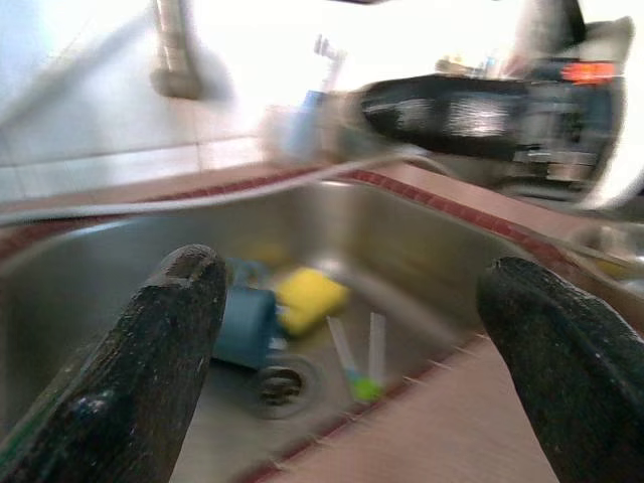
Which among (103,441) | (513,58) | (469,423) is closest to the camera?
(103,441)

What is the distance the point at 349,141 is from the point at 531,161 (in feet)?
1.298

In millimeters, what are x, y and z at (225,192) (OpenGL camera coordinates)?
(-110, 54, -462)

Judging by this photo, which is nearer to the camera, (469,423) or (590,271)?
(469,423)

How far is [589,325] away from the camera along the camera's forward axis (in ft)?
0.220

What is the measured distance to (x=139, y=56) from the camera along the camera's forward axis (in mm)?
434

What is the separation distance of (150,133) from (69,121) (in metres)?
0.081

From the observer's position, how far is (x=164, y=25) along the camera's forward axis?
16.47 inches

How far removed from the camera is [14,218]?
1.191ft

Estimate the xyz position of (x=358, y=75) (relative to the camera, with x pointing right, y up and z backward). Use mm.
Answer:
(56, 251, -616)

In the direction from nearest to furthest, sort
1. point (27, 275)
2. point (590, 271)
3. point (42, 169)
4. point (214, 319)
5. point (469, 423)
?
point (214, 319)
point (469, 423)
point (590, 271)
point (27, 275)
point (42, 169)

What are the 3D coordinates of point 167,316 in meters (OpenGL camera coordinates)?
(-0.026, -0.013, -0.067)

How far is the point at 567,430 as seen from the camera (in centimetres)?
6.9

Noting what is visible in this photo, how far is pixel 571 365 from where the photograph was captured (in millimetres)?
67

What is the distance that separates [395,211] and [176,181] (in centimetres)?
26.8

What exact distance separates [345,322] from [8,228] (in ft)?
1.172

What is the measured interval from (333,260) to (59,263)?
0.323m

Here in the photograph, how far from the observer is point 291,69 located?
1.801 ft

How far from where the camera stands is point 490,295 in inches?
3.74

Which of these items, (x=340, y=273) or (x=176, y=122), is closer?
(x=176, y=122)

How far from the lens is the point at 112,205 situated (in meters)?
0.400

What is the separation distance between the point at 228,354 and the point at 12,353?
189mm
